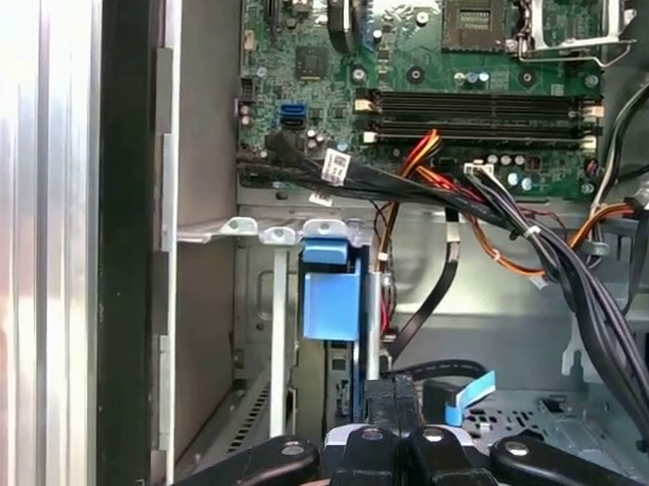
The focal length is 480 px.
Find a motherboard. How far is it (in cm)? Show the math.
Position in the image: (383, 16)
Opposite edges: (242, 37), (579, 53)
Apparent size = √((579 − 242)² + (53 − 37)²) = 337 px
Real size ≈ 22.3 cm
Depth = focal length × real size ÷ apparent size = 480 × 22.3 ÷ 337 = 31.8 cm
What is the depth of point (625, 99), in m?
0.327
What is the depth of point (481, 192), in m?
0.270
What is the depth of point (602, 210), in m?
0.298
